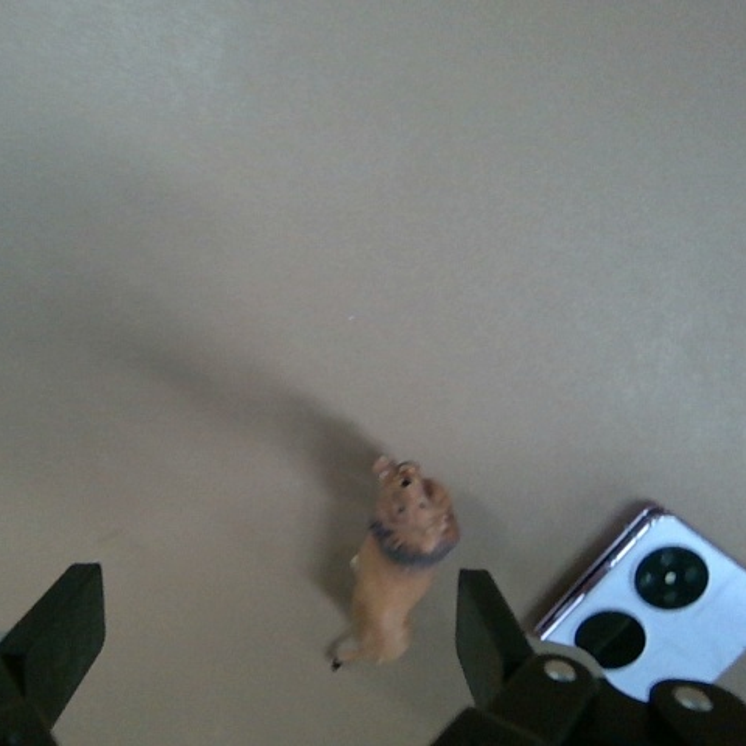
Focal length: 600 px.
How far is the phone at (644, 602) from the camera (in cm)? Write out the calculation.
Actual size ≈ 7.7 cm
Edges: (596, 559), (721, 672)
Size in pixels = √((721 − 596)² + (672 − 559)²) = 169 px
Distance from the camera = focal length × actual size ÷ size in pixels = 600 × 7.7 ÷ 169 = 27.3 cm
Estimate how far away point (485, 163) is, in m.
0.25
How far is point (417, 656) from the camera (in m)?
0.29
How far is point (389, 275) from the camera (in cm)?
26.3
